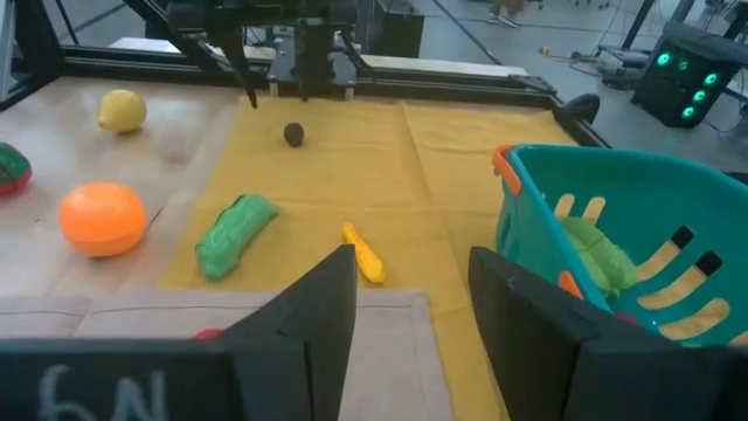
Compute the distance from the fingertips to the teal basket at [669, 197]. Give it in millimeters. Number only. 286
How far forward must the end effector still travel before its fingertips draw level with the green cucumber at [248, 215]? Give it in millimeters. Number only. 184
For alignment with the green cucumber at [248, 215], is a rightward move of the end effector required? Reply YES or NO. NO
